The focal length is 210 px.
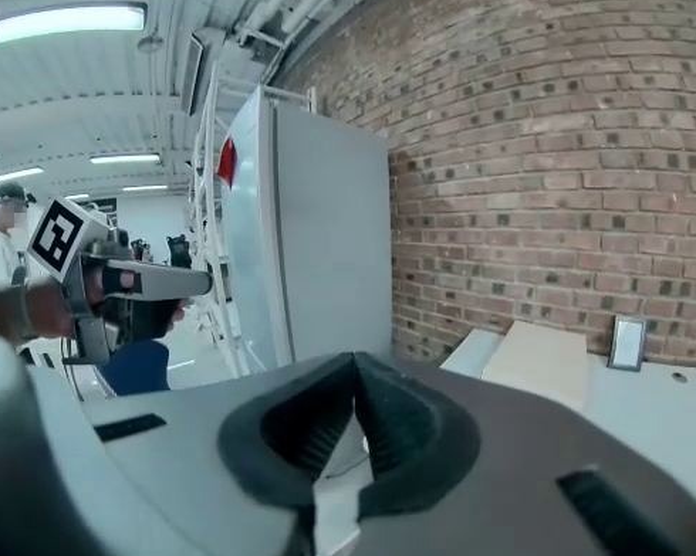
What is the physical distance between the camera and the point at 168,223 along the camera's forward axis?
13.448 ft

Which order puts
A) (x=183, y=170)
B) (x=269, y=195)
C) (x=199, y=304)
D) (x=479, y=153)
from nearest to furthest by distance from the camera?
(x=269, y=195), (x=479, y=153), (x=199, y=304), (x=183, y=170)

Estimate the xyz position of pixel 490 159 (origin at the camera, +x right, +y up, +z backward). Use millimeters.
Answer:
(468, 378, -546)

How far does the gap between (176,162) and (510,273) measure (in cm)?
482.8

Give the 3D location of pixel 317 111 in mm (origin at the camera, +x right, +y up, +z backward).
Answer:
(-202, 1042, -1095)

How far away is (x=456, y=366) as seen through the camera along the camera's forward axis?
554 mm

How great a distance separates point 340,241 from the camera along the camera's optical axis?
2.229 ft

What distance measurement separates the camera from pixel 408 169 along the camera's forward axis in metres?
0.78

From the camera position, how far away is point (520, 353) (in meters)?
0.46

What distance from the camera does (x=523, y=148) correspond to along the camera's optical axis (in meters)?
0.46

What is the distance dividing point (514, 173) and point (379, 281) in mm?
619

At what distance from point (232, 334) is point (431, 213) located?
106.2cm

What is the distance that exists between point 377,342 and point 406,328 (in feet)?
0.57

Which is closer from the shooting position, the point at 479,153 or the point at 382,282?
the point at 479,153

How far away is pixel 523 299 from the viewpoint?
581mm

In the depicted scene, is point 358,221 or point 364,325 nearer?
point 358,221

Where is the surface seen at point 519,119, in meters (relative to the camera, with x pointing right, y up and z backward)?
(0.532, 0.476, -0.436)

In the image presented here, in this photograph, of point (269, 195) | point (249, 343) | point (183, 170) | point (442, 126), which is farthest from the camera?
point (183, 170)

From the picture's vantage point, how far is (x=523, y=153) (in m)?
0.47

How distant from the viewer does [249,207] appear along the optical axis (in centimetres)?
53.5

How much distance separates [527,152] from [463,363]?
0.67 meters

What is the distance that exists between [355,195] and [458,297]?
54.1 cm

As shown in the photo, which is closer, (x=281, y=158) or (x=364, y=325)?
(x=281, y=158)
